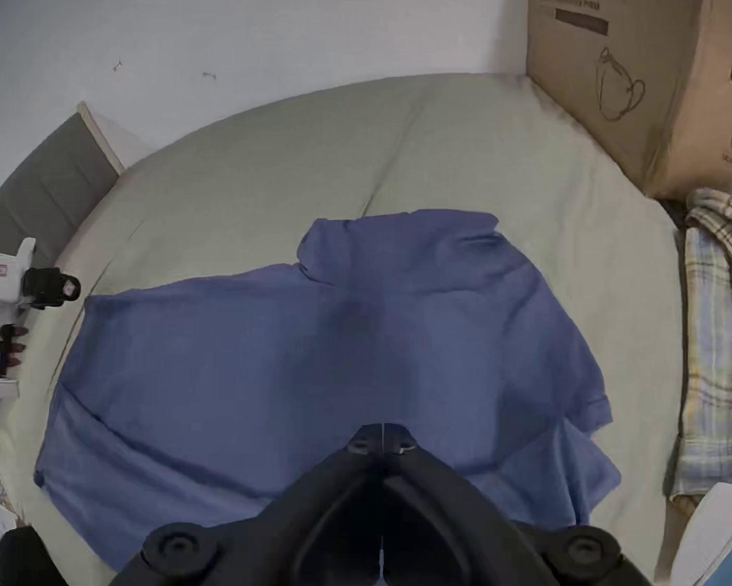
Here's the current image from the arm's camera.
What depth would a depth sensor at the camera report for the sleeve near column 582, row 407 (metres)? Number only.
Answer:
0.156
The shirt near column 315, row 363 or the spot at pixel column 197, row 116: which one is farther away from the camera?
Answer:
spot at pixel column 197, row 116
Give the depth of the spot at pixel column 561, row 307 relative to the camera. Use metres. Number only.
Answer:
0.206
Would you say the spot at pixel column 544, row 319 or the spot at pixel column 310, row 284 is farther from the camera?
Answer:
spot at pixel column 310, row 284
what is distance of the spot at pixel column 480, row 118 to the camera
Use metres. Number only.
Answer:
0.434
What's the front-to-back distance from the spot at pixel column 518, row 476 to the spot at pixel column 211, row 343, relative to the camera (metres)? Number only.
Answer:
0.118
